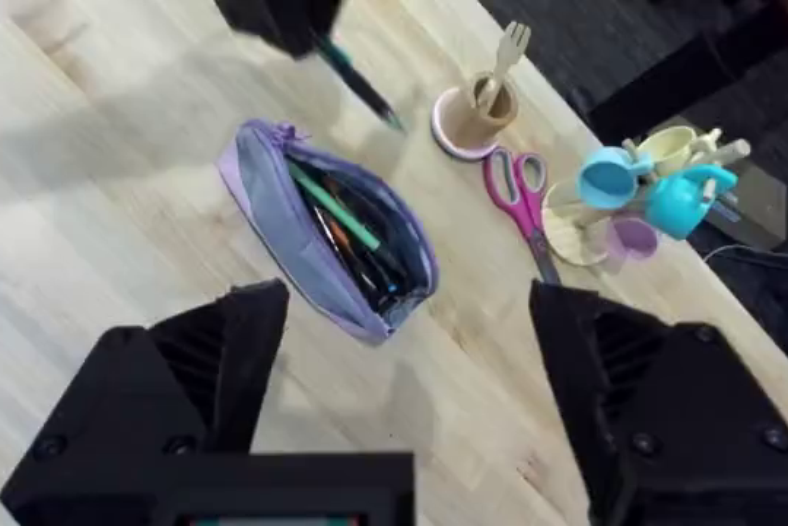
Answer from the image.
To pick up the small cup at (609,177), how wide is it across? 54mm
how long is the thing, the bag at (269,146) 207mm
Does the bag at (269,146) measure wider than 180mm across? No
